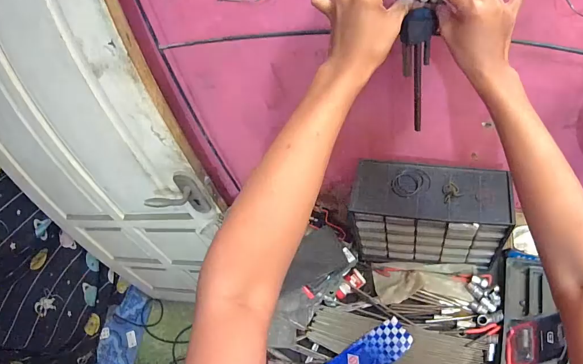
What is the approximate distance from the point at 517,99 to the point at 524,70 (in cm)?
21.8

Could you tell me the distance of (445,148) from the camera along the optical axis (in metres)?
0.625

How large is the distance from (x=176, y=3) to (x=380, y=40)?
38.4 centimetres

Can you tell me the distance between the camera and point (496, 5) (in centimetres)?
29.0

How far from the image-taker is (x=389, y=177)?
0.623 m

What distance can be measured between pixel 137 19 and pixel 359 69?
0.426 metres

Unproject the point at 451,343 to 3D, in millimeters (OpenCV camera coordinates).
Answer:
(298, 321, 583)

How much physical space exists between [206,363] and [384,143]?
538 millimetres

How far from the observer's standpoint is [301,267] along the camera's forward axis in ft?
2.349

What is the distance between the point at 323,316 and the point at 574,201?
538mm

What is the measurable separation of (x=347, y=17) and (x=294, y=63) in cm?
25.4

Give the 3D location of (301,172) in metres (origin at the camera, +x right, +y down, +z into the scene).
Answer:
(0.009, -0.009, 0.327)

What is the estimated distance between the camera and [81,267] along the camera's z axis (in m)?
1.473

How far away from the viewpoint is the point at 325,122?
33.4 centimetres

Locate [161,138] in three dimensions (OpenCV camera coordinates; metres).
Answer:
(-0.276, -0.089, 0.695)

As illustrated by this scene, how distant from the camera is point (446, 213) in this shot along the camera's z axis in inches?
22.17

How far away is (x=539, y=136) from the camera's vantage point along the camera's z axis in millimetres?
282

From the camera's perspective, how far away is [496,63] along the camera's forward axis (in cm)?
31.7
